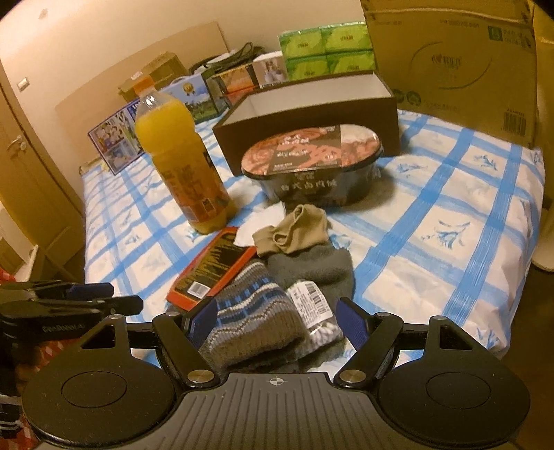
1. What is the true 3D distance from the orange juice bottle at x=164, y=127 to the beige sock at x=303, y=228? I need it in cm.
23.8 centimeters.
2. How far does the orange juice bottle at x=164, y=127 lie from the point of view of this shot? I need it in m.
0.312 meters.
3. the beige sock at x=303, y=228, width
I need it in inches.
1.9 inches.
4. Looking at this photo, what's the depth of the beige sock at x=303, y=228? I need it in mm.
333 millimeters.
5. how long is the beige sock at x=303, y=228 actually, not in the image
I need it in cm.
10.0 centimeters.
